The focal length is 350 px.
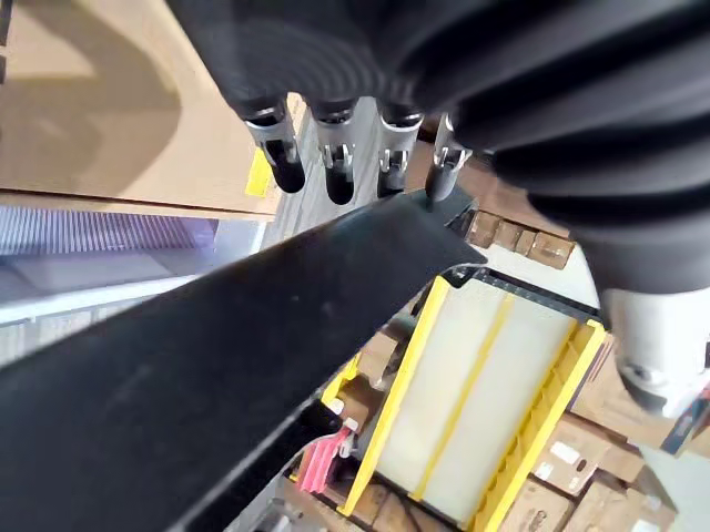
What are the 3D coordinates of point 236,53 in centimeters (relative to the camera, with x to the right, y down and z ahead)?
(-2.7, -5.0, 7.4)

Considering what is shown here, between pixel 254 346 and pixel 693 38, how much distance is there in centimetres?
9.6

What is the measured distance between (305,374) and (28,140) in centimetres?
24.9

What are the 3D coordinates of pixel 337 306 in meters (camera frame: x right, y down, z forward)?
(-0.008, 0.006, 0.111)

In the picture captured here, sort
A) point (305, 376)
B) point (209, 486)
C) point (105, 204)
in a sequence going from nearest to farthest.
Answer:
1. point (209, 486)
2. point (305, 376)
3. point (105, 204)

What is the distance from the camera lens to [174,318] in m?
0.089

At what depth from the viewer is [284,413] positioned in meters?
0.082

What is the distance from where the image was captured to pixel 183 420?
0.075 metres

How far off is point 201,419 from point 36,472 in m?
0.028

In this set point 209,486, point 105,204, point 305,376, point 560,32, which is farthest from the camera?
point 105,204

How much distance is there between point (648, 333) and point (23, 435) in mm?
145

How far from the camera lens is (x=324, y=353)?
0.097 m

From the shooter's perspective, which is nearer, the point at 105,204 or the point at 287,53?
the point at 287,53

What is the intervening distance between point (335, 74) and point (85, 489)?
92 millimetres

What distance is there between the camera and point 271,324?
0.319ft

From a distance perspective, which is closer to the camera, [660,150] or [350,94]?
[660,150]

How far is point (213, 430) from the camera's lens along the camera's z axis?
7.5 cm

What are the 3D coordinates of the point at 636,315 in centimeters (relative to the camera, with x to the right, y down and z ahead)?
(7.2, 0.8, 9.2)

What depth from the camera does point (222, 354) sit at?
0.087 m

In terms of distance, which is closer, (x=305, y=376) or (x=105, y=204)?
(x=305, y=376)

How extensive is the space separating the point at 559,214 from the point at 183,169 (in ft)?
1.080

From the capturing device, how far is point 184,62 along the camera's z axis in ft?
0.906

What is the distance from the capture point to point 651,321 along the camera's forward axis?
91 mm
